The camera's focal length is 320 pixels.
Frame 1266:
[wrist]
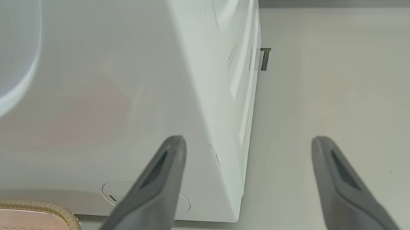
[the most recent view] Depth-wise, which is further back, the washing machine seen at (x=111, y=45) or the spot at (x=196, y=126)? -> spot at (x=196, y=126)
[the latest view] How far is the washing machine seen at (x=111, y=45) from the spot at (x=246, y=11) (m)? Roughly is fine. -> 0.30
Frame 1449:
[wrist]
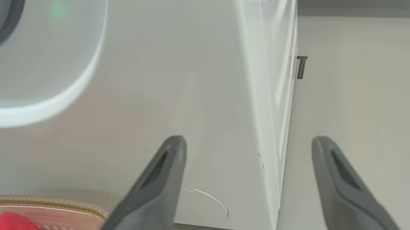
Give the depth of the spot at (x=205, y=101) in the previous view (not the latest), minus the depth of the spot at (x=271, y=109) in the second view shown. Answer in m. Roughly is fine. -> -0.06
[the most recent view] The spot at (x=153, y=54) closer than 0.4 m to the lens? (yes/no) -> Yes.
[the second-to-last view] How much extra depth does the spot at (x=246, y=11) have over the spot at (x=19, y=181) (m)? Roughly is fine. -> 0.08
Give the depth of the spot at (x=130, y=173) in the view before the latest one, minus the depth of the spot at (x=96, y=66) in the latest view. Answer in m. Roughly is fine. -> 0.10
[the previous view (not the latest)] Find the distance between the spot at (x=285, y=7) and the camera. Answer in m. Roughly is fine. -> 0.86
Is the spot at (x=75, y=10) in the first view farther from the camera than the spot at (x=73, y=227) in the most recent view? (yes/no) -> No.
